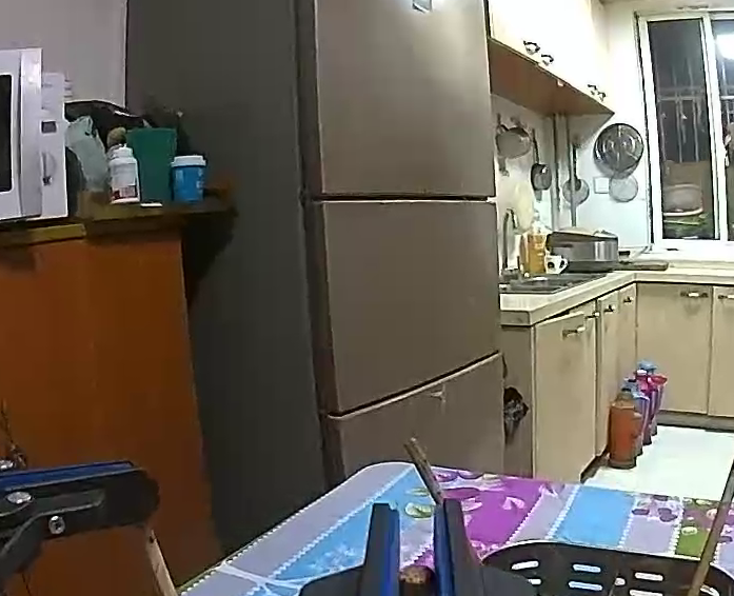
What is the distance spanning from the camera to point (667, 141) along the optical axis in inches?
128.94

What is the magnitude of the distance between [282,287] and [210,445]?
40.1 cm

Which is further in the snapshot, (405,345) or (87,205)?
(405,345)

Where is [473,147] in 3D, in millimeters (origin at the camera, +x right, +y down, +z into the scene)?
(219, -319, 1328)

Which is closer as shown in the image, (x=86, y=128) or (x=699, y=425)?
(x=86, y=128)

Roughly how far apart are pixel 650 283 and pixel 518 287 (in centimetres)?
90.3

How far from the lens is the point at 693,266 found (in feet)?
9.619

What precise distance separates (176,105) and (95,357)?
1.815ft

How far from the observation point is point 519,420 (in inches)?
72.82

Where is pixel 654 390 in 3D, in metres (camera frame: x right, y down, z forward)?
(1.313, 0.404, 2.735)

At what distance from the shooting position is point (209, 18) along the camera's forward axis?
1140mm

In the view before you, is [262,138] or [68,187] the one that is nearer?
[68,187]

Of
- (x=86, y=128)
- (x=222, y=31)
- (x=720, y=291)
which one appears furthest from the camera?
(x=720, y=291)

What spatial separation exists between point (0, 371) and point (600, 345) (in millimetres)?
2163

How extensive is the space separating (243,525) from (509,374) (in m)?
0.962

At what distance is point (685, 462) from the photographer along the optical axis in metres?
2.488

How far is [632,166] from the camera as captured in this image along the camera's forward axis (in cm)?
327.5

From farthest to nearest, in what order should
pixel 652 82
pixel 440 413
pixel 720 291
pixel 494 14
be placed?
pixel 652 82 > pixel 720 291 > pixel 494 14 > pixel 440 413

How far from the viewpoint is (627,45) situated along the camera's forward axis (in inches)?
127.11

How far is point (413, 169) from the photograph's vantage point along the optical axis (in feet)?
3.806

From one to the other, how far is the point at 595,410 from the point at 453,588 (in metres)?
2.505

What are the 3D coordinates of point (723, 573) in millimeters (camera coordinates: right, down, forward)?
(195, 147, 291)

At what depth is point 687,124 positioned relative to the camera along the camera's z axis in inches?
125.93
